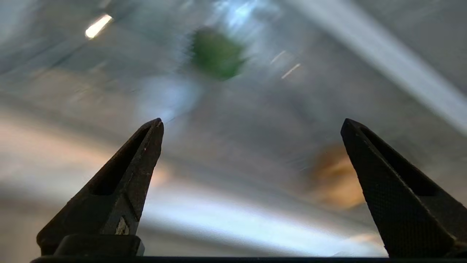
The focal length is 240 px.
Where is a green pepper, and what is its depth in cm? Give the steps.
Position in the image: (216, 54)
Opposite edges: (191, 41), (242, 68)
Size in pixels = √((242 − 191)² + (68 − 41)²) = 58 px
Actual size ≈ 4.1 cm
Distance = focal length × actual size / size in pixels = 240 × 4.1 / 58 = 17.0 cm
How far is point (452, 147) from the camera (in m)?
0.249
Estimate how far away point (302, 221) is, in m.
0.270
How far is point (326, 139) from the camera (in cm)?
24.4
